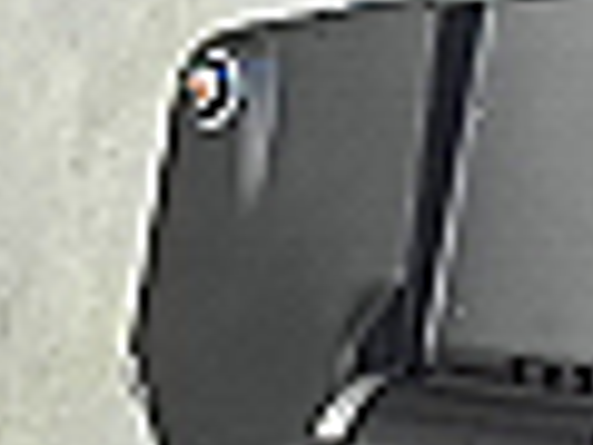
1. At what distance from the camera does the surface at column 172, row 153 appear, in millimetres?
681 millimetres.
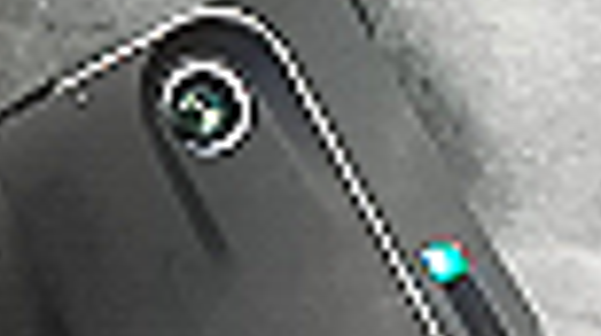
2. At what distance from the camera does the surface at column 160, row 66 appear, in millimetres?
409 millimetres.
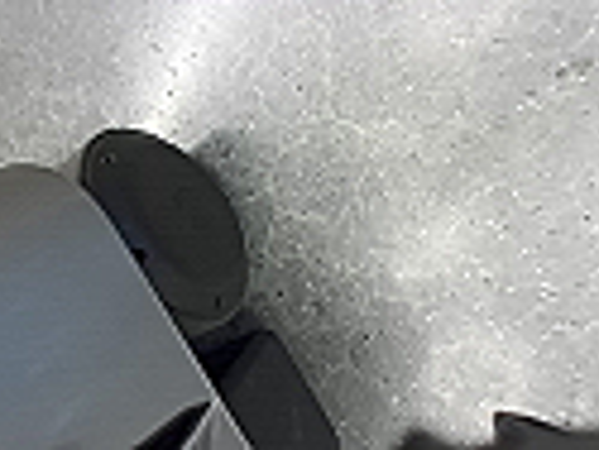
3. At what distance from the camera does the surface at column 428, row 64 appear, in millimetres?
275 millimetres.
